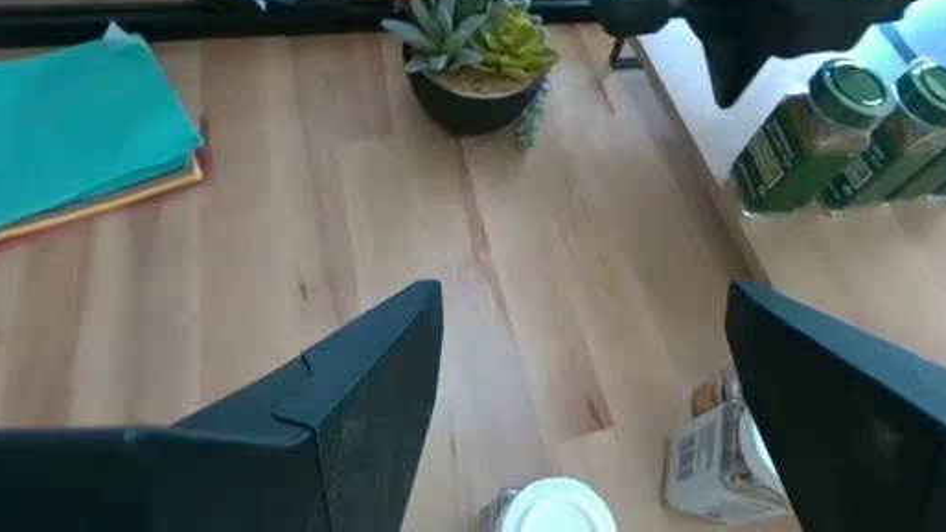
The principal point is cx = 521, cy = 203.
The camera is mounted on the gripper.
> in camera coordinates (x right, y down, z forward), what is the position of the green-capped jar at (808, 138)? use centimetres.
15.9, -3.6, 34.1
